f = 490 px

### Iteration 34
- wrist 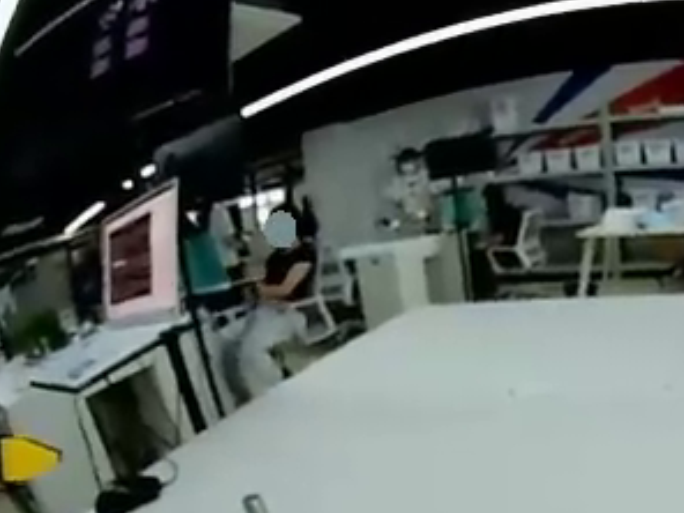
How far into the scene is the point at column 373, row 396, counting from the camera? 0.78 meters
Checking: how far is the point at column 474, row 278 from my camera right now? 4.65 meters
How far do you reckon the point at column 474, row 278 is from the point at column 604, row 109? 2.62 meters

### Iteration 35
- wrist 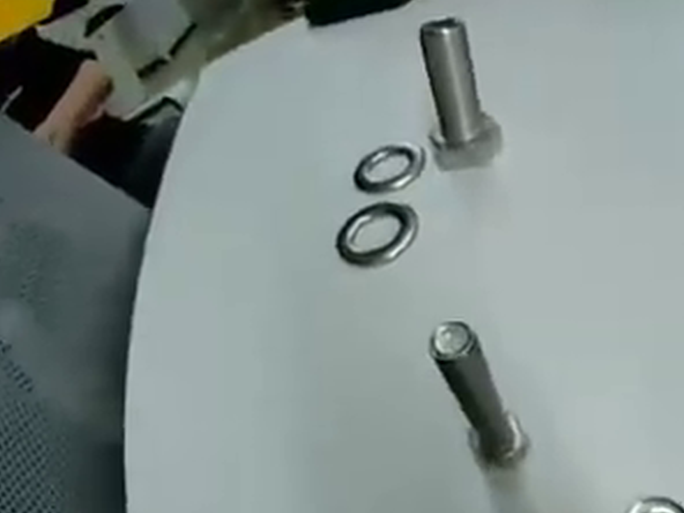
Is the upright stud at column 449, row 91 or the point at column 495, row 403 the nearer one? the point at column 495, row 403
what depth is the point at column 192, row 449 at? 0.18 meters
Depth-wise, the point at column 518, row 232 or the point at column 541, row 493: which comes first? the point at column 541, row 493
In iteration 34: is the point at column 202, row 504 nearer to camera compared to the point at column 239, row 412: yes
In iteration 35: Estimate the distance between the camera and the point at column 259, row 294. 0.22 meters
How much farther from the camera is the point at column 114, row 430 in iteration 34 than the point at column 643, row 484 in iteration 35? 2.07 meters
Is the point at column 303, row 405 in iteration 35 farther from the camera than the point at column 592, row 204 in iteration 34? no
